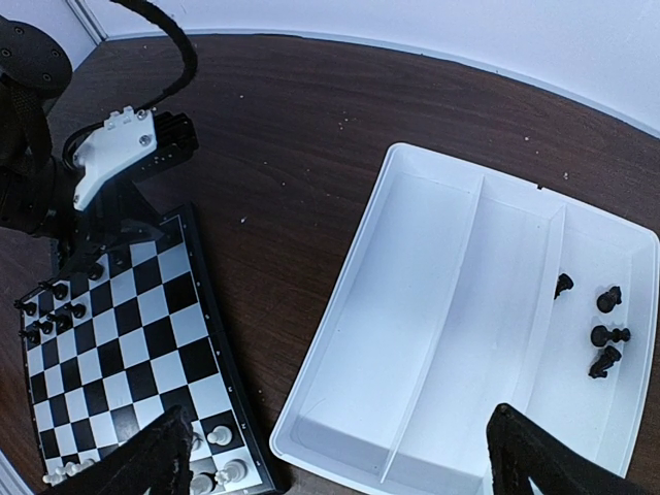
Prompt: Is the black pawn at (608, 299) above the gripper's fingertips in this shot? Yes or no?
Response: Yes.

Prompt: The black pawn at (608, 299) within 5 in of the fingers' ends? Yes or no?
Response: No

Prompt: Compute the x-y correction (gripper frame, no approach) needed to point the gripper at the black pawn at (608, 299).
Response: The sideways and vertical offset from the gripper's axis to the black pawn at (608, 299) is 23.8 cm right and 5.3 cm down.

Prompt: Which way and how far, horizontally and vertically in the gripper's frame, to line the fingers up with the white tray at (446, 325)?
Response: The gripper should go 8.7 cm right and 7.9 cm down.

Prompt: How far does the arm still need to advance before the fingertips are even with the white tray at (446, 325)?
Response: 15.6 cm forward.

